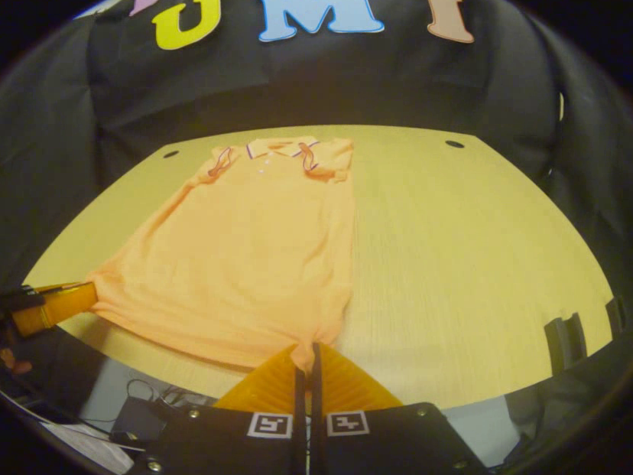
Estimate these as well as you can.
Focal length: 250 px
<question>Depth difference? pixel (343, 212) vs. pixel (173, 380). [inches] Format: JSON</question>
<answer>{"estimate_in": 7}</answer>
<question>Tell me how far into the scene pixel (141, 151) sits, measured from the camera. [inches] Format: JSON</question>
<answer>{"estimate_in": 30}</answer>
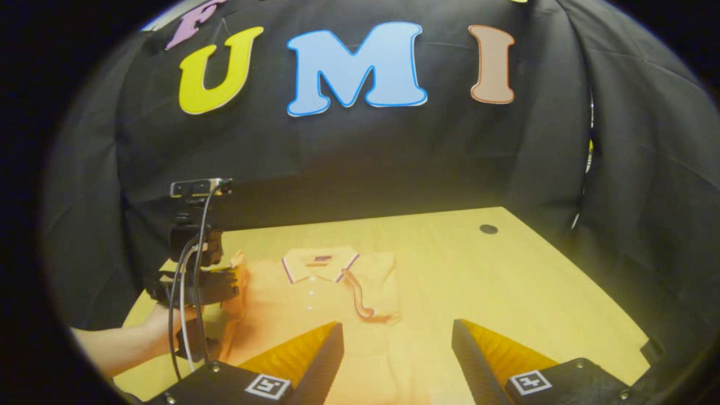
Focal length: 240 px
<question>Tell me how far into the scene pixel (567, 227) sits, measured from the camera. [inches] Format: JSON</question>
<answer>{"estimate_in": 23}</answer>
